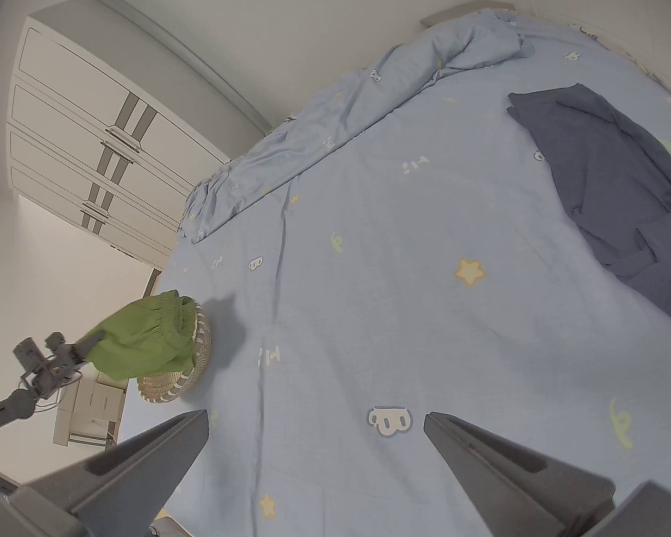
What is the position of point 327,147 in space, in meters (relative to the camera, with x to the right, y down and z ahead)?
(-0.018, -0.326, 0.623)

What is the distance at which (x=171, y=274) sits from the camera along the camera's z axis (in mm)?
989

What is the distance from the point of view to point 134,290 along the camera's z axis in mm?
2809

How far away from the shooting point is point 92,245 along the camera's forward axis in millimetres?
2372

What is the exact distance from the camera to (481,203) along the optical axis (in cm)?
31.1

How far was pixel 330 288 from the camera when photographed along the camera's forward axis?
1.266 ft

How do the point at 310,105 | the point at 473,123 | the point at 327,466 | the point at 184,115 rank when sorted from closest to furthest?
1. the point at 327,466
2. the point at 473,123
3. the point at 310,105
4. the point at 184,115

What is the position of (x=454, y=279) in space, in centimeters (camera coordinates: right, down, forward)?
(14.6, 1.1, 28.4)

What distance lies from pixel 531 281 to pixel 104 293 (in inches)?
157.70

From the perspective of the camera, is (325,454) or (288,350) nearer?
(325,454)

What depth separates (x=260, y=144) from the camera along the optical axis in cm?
95.6

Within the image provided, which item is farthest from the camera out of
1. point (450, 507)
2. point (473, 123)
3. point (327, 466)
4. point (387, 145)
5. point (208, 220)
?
point (208, 220)

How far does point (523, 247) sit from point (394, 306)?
0.582 ft

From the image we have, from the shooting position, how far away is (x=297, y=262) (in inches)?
18.45

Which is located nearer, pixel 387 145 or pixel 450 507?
pixel 450 507

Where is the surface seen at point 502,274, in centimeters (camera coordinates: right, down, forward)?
(19.5, 0.3, 25.3)

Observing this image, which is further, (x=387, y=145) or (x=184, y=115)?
(x=184, y=115)

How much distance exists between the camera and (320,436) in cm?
26.5

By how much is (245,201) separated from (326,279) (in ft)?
1.734

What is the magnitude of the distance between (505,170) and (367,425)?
1.306ft

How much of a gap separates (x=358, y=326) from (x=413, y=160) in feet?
1.058

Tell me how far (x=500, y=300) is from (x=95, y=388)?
143.24 inches

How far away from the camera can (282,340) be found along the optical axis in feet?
1.264
